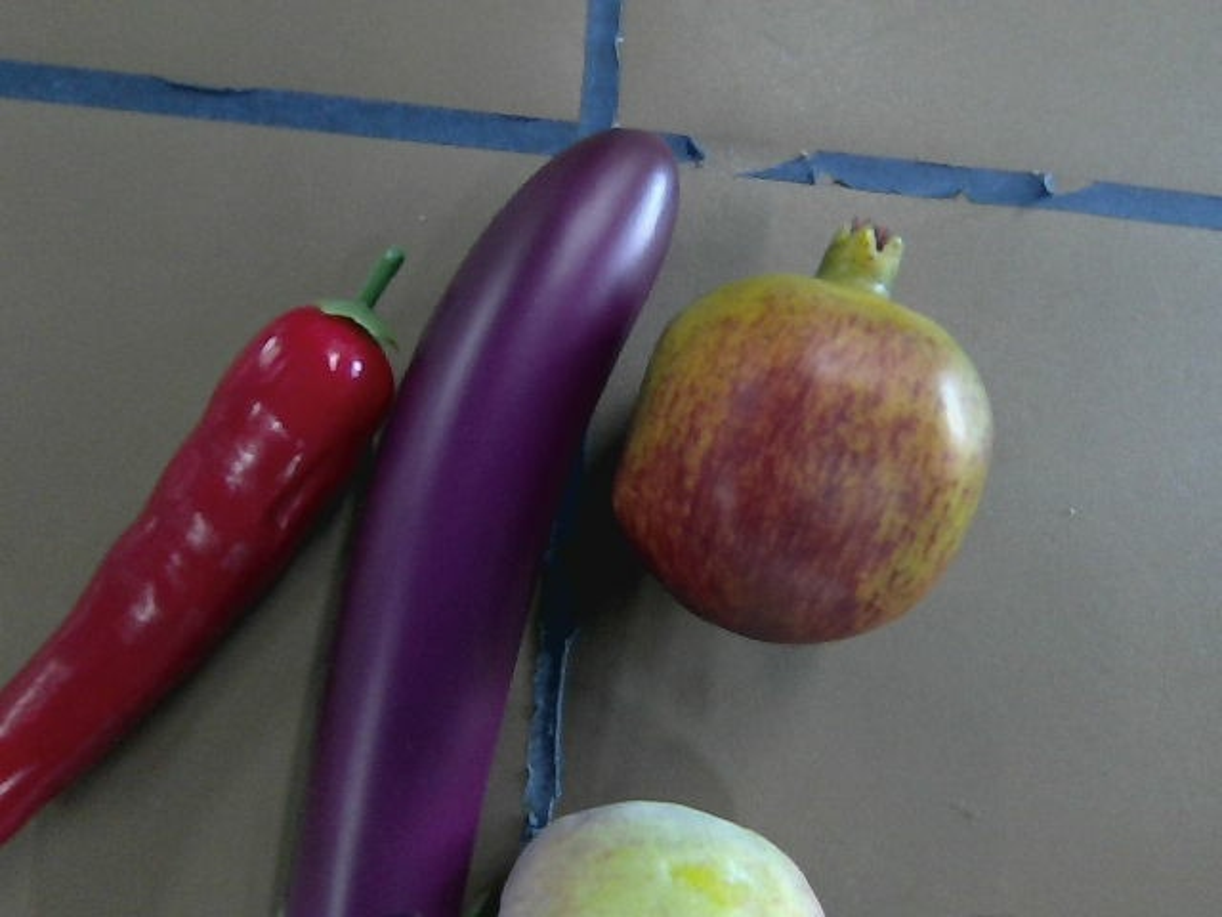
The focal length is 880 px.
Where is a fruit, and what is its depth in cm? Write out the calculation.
Location: (804, 469)
Edge pixels: (638, 551), (968, 359)
Span in pixels = sqrt((968 - 638)^2 + (551 - 359)^2) = 382 px
Physical span ≈ 7.3 cm
Distance from the camera = focal length * physical span / span in pixels = 880 * 7.3 / 382 = 16.8 cm
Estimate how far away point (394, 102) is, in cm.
22.7
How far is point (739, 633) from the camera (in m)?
0.179
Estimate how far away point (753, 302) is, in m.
0.165
